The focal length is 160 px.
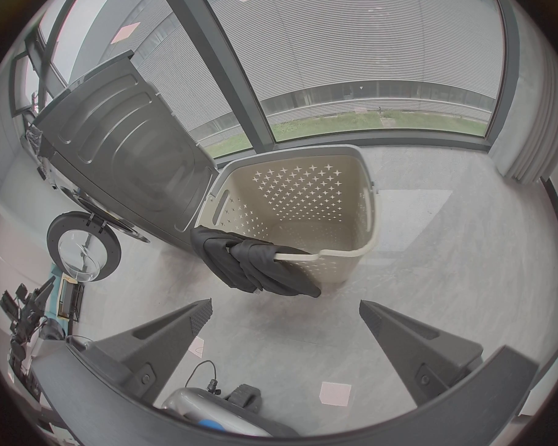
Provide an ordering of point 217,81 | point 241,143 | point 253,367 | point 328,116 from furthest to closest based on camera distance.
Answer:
point 241,143, point 328,116, point 217,81, point 253,367

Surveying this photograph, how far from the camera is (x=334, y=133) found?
812 millimetres

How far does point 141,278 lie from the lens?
877mm

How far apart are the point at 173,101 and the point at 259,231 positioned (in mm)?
995

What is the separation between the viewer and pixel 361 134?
2.482 ft

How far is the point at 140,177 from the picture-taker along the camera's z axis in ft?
1.20

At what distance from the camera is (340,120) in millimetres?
746

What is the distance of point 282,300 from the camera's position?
53.6cm

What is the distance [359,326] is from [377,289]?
135mm

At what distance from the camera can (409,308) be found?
373 mm

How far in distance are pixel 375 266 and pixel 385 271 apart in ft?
0.13

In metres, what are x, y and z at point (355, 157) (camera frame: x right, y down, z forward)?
(0.166, -0.143, 0.312)

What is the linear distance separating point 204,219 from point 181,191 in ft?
0.79

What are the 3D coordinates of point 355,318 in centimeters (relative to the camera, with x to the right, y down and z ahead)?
(24.0, 30.2, 42.6)

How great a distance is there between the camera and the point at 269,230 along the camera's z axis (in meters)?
0.67

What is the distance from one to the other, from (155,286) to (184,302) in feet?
1.05

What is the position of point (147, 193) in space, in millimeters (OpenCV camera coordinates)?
(-397, -90, 391)

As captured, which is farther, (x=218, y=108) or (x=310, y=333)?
(x=218, y=108)

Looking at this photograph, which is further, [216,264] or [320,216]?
[320,216]

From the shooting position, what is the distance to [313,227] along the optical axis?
0.63 metres

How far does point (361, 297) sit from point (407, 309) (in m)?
0.16

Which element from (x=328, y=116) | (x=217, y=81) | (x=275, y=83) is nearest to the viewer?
(x=217, y=81)
